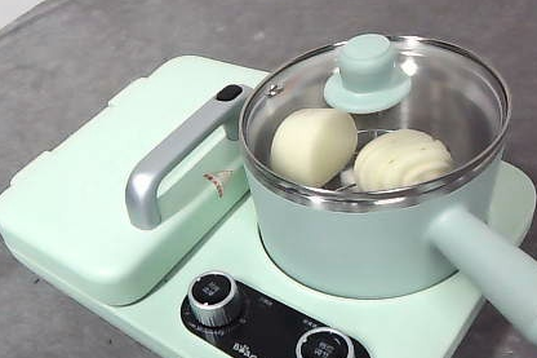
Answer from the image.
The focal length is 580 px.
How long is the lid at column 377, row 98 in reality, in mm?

Roughly 155 millimetres

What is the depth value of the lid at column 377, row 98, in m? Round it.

Roughly 0.34 metres

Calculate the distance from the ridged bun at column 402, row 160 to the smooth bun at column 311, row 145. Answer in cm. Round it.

Roughly 6 centimetres

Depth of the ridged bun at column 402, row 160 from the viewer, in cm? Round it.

Roughly 36 centimetres

